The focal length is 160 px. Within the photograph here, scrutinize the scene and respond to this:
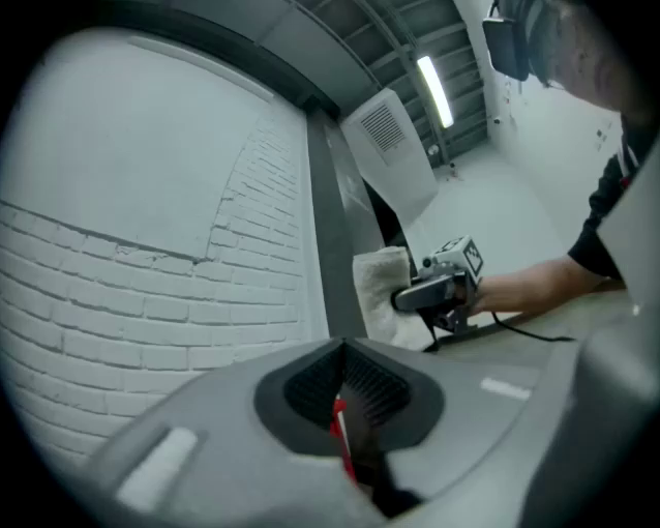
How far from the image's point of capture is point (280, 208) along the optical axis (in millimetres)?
740

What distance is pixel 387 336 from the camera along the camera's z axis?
0.186m

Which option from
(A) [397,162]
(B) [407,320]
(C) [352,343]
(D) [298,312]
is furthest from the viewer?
(A) [397,162]

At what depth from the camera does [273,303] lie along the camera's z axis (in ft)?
1.783

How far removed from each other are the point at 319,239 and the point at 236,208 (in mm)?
399

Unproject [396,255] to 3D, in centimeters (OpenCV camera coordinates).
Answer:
(8.6, -1.1, 19.1)

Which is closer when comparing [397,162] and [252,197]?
[252,197]

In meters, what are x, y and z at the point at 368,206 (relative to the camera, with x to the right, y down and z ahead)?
(0.266, -0.397, 1.018)

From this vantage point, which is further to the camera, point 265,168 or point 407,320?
point 265,168

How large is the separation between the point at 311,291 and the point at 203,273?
0.424 m

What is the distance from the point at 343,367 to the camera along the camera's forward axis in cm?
10.0

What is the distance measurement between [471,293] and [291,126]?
1.745 m

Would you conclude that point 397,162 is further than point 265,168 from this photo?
Yes

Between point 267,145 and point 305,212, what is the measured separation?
54.2 centimetres

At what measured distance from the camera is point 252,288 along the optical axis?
509 mm

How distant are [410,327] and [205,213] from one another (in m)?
0.661

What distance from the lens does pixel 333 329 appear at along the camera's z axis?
0.602m

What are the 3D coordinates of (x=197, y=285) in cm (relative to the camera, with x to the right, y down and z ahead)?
(-39.0, 6.2, 37.9)

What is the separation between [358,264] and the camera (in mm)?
195

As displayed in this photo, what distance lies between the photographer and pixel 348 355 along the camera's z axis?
9.7cm

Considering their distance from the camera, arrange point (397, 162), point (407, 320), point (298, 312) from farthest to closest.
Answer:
point (397, 162) → point (298, 312) → point (407, 320)

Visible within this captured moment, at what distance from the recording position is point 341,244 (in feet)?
2.207

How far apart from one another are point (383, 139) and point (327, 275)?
191.5 centimetres
